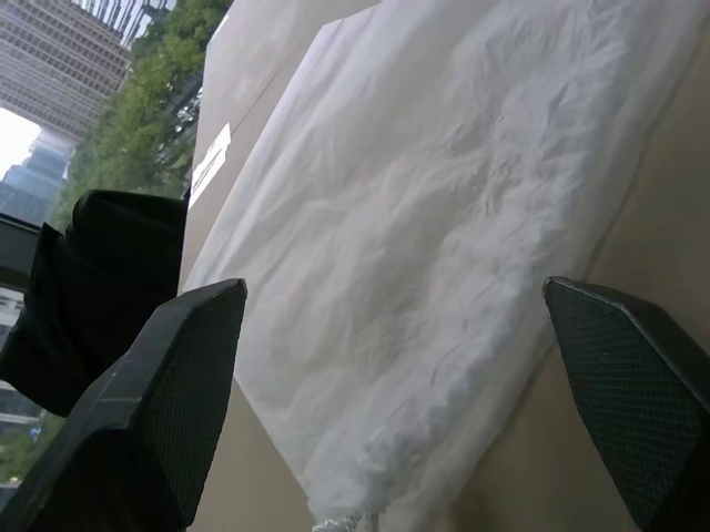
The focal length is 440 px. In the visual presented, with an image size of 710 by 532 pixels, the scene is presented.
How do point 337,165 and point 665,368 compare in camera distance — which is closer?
point 665,368

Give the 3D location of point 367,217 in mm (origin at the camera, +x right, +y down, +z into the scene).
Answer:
(5, -19, 170)

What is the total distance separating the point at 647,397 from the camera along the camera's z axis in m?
0.064

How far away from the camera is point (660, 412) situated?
0.062 meters

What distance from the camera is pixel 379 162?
183 mm

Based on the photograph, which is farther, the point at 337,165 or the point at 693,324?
the point at 337,165

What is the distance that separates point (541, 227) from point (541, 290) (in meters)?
0.015

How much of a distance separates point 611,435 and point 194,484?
0.228ft

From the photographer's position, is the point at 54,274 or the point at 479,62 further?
the point at 54,274

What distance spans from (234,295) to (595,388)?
2.87 inches

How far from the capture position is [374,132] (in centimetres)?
19.3

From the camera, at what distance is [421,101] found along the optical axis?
0.574ft

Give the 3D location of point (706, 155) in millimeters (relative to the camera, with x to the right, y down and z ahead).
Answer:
(75, -24, 92)

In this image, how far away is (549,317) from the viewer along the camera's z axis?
0.323 feet

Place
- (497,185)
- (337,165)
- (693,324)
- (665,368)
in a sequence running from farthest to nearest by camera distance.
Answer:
(337,165), (497,185), (693,324), (665,368)

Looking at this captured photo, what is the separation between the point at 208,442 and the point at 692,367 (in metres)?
0.075

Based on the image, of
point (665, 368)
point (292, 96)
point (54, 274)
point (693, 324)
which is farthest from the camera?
point (54, 274)

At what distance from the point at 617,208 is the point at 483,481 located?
68 mm

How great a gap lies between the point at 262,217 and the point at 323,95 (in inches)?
3.11

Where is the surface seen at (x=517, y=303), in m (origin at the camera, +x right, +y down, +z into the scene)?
(0.037, 0.008, 0.099)

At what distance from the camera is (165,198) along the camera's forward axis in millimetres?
769

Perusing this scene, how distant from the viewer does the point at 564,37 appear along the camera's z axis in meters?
0.121

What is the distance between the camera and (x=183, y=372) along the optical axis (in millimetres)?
65
